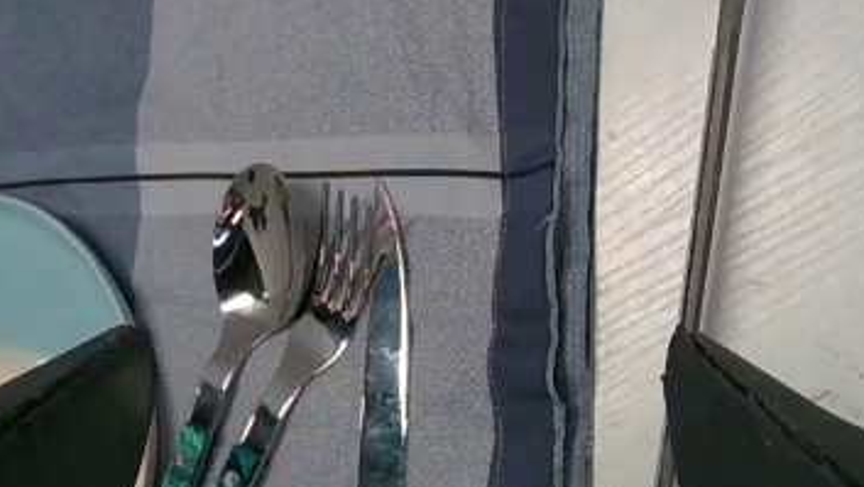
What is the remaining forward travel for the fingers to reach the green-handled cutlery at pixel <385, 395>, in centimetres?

8.3

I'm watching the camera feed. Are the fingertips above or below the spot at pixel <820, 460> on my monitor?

above

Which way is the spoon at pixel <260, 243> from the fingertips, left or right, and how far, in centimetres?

6.0 left

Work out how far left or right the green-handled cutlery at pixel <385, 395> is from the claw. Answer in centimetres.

1.6 left

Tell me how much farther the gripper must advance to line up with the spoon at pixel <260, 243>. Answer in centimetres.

12.8

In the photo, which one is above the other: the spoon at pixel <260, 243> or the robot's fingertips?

the spoon at pixel <260, 243>

